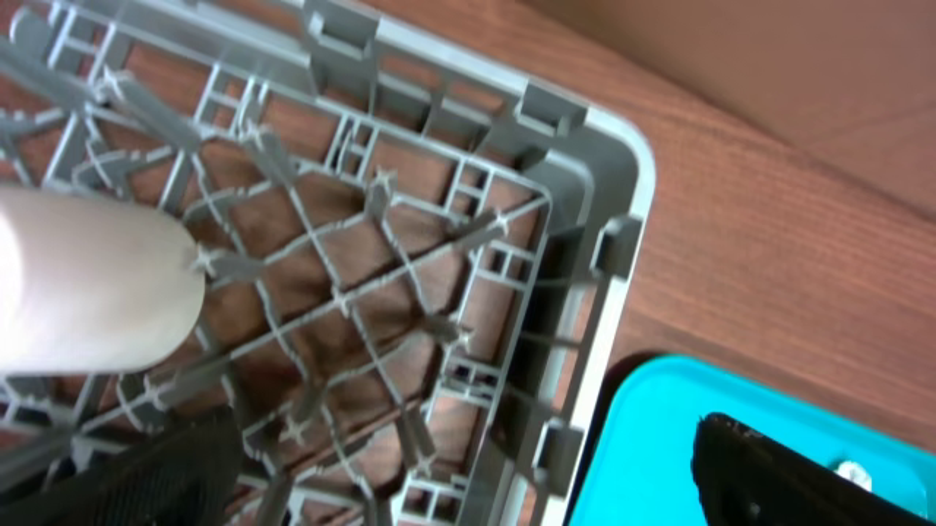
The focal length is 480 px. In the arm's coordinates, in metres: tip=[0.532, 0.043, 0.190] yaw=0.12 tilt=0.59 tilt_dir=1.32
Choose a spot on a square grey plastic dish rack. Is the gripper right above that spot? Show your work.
Square grey plastic dish rack: pixel (574, 151)
Where the gripper would land: (392, 351)
Error right in the picture ~ 0.082 m
Error up in the picture ~ 0.104 m
Picture right, in the arm's axes = (cos(yaw), sin(yaw)) = (cos(0.12), sin(0.12)) = (0.993, 0.120)
Picture up, in the arm's axes = (-sin(yaw), cos(yaw)) = (-0.120, 0.993)
Move = error right * picture right + error up * picture up = 0.082 * (0.993, 0.120) + 0.104 * (-0.120, 0.993) = (0.069, 0.113) m
Target = tip + move = (0.532, 0.043) + (0.069, 0.113) = (0.601, 0.156) m
Length of the move = sqrt(0.069**2 + 0.113**2) = 0.132 m
Lined up (within 0.02 m)? 0.132 >= 0.02, so no
